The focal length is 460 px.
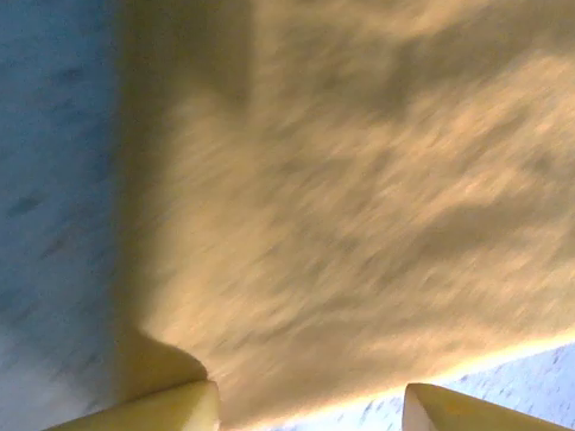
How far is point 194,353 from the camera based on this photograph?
0.087 m

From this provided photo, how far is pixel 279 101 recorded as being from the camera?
73 mm

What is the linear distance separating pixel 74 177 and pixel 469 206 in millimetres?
76

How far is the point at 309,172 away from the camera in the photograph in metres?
0.080

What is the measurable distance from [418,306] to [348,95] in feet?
0.170

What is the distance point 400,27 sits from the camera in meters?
0.075

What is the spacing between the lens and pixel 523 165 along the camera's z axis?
9.9 cm

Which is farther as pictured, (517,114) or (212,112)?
(517,114)

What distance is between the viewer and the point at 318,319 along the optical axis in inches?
3.70

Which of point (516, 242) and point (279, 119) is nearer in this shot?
point (279, 119)

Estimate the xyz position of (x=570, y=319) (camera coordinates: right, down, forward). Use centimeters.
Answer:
(8.2, 3.0, 12.8)

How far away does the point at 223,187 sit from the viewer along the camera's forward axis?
0.253ft

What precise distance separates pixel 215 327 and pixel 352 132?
0.141 ft

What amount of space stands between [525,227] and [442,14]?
2.16 inches

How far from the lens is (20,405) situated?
8.4cm

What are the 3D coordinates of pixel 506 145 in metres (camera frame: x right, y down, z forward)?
(0.045, -0.014, 0.095)

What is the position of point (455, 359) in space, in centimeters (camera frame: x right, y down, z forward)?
(4.3, 3.7, 11.4)

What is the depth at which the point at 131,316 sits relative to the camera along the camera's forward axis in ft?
0.275

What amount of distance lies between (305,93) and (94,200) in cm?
3.9

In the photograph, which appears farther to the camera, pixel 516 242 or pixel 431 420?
pixel 516 242

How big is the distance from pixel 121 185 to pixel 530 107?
0.263 ft
